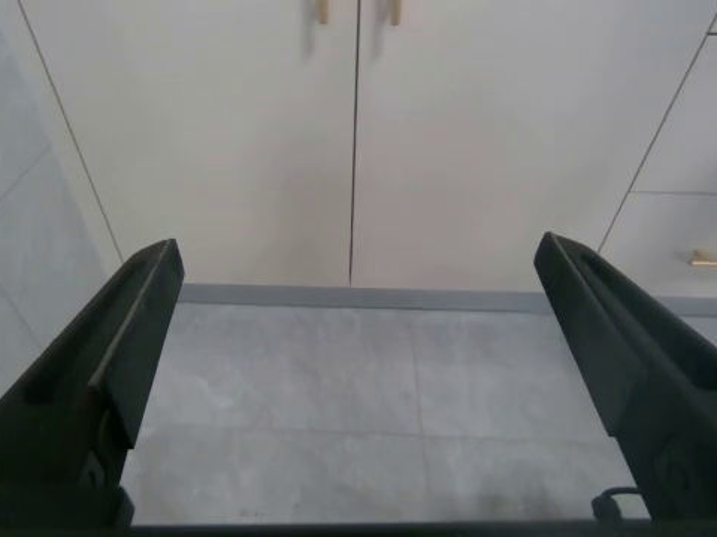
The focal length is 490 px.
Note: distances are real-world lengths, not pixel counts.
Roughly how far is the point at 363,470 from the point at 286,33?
2.153 ft

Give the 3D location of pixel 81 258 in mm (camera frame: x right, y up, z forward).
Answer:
(-466, 16, 785)

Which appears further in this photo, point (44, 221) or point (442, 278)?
point (442, 278)

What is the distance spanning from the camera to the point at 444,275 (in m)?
0.902

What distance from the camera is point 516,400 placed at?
2.930ft

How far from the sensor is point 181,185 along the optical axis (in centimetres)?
75.2

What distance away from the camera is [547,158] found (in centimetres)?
73.0

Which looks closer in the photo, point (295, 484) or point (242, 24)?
point (242, 24)

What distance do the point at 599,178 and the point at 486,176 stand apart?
16.9cm

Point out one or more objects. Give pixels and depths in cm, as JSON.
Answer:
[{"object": "cabinet doors", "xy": [365, 134], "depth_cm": 69.9}]

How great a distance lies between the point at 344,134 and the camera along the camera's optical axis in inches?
27.50

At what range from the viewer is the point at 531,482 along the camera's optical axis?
2.598ft

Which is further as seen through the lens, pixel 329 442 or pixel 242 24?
pixel 329 442

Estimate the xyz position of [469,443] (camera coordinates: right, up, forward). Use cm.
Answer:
(18.7, -29.8, 83.2)

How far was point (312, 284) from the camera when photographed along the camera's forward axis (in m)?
0.911

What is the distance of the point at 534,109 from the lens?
67.6 centimetres

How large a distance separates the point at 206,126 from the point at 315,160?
0.538 ft

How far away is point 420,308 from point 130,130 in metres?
0.646
